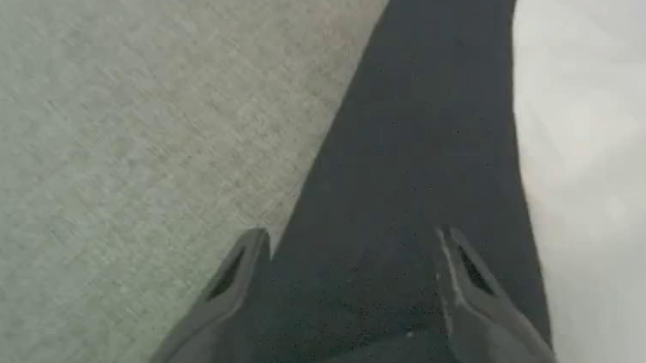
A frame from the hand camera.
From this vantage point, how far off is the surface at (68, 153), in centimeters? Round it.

13

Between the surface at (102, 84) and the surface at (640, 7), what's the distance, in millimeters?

180

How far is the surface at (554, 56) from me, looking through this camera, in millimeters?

129

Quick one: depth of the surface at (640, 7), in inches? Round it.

5

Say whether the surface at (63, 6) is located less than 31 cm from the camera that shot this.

Yes

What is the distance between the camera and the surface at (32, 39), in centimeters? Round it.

15

